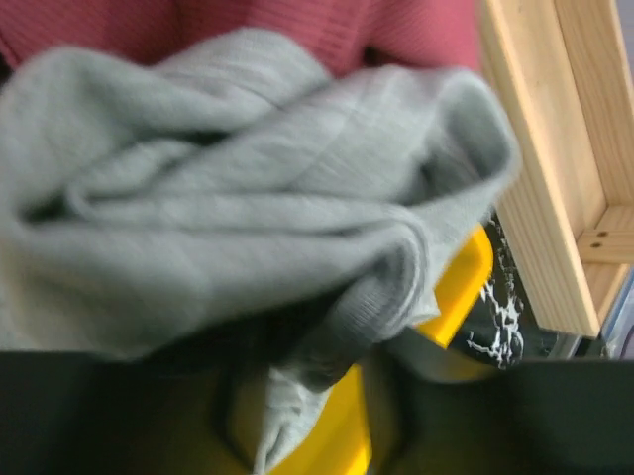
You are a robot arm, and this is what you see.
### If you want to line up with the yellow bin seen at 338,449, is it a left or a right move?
right

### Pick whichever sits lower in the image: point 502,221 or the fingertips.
the fingertips

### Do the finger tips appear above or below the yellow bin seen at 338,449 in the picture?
above

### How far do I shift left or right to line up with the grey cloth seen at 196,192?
left 2.3 cm

